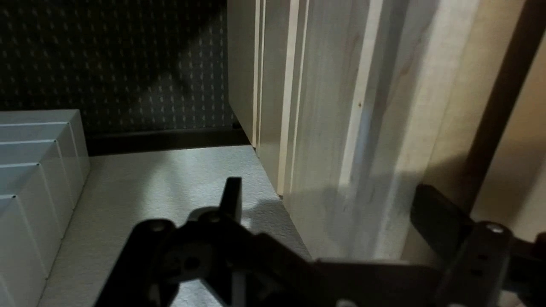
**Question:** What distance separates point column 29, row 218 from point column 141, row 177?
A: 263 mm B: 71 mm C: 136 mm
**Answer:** A

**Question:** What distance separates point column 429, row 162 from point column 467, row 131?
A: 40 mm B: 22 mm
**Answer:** B

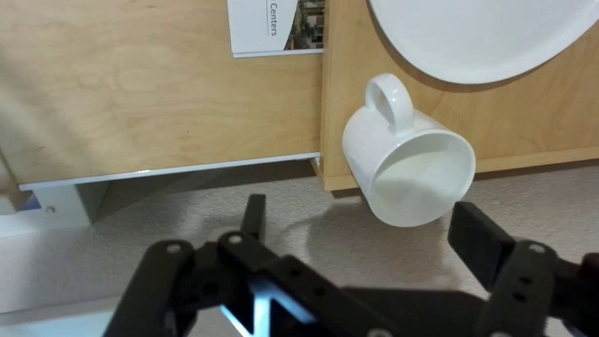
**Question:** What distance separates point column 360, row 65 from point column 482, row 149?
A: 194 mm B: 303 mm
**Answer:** A

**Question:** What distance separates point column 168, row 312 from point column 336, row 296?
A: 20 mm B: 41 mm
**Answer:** B

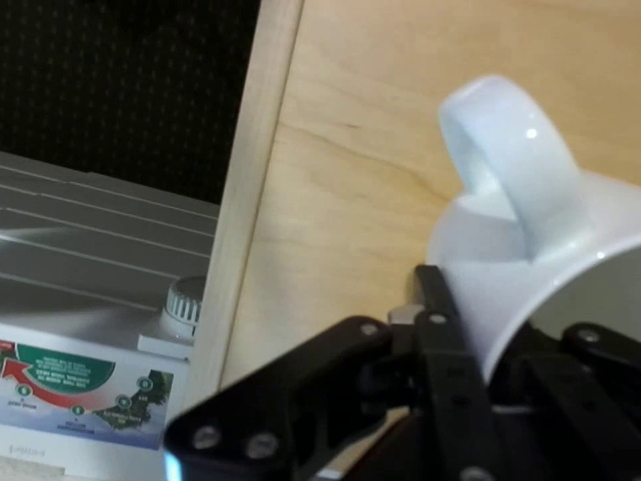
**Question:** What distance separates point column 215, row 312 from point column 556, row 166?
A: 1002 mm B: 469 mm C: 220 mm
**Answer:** C

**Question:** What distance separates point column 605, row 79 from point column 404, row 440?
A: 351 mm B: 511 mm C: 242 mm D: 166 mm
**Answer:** C

